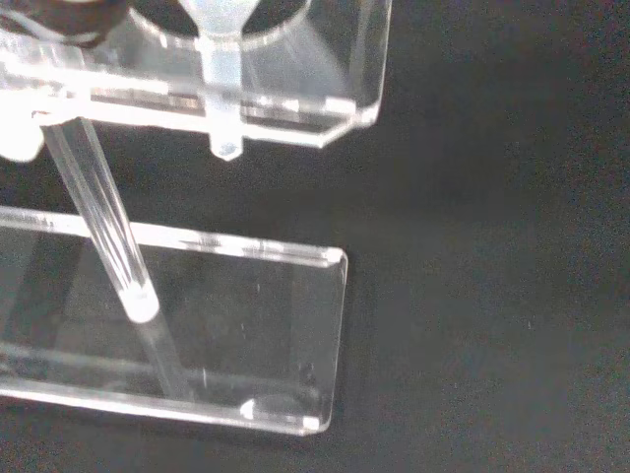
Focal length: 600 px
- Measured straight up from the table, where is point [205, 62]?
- around 7.3 inches
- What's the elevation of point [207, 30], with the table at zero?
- around 7.6 inches
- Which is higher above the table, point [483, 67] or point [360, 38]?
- point [360, 38]
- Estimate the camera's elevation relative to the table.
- around 11.0 inches
